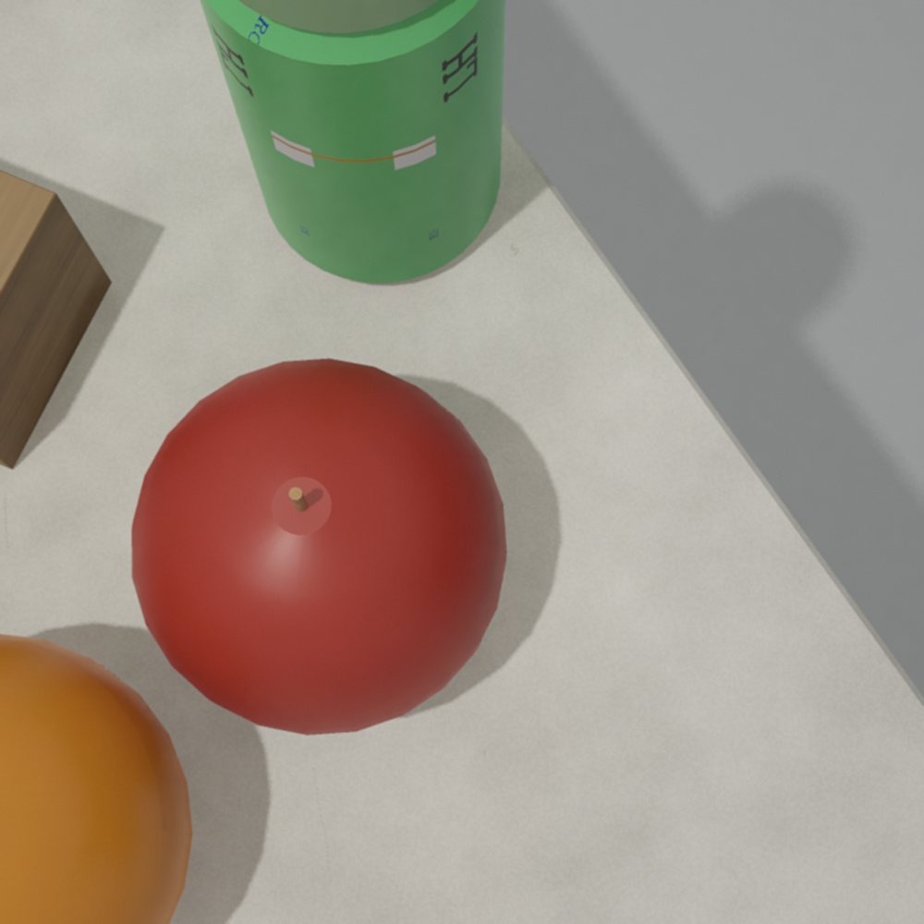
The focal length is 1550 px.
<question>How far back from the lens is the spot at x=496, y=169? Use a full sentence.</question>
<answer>From where the picture was taken, the spot at x=496, y=169 is about 376 mm away.</answer>
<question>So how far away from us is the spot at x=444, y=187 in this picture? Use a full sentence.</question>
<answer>Relative to the camera, the spot at x=444, y=187 sits at a depth of 348 mm.</answer>
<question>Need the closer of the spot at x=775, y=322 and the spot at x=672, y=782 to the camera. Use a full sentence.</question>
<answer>Between the spot at x=775, y=322 and the spot at x=672, y=782, the one more in the foreground is the spot at x=672, y=782.</answer>
